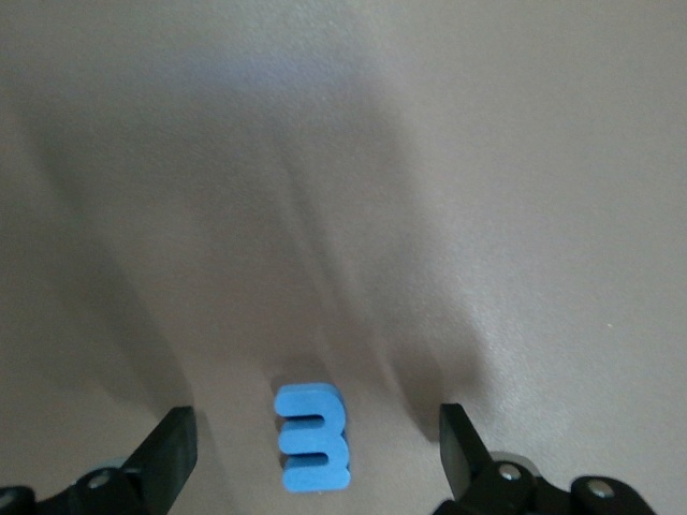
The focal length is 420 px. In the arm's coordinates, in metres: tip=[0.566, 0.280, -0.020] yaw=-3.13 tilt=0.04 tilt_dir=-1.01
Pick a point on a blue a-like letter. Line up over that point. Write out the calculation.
Blue a-like letter: at (311, 437)
Where the gripper would land: (318, 410)
Offset right in the picture ≈ -0.001 m
Offset up in the picture ≈ 0.000 m
Picture right, in the arm's axes = (cos(yaw), sin(yaw)) = (cos(-3.13), sin(-3.13)) = (-1.000, -0.012)
Picture up, in the arm's axes = (-sin(yaw), cos(yaw)) = (0.012, -1.000)
Move = offset right × picture right + offset up × picture up = -0.001 × (-1.000, -0.012) + 0.000 × (0.012, -1.000) = (0.001, 0.000) m
Goal = tip + move = (0.566, 0.280) + (0.001, 0.000) = (0.567, 0.280) m
Length of the move = √(0.001² + 0.000²) = 0.001 m
Already lined up (within 0.02 m)? 0.001 < 0.02, so yes
